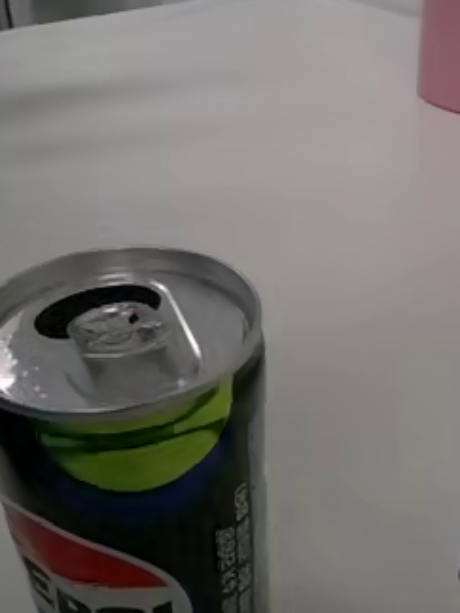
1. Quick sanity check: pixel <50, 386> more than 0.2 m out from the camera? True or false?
False
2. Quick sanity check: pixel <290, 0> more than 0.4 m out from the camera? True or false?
True
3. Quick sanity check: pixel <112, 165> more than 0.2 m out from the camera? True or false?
True
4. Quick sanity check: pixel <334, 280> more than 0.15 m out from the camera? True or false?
True
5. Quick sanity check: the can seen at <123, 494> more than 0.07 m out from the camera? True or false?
True
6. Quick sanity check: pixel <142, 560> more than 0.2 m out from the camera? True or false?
False
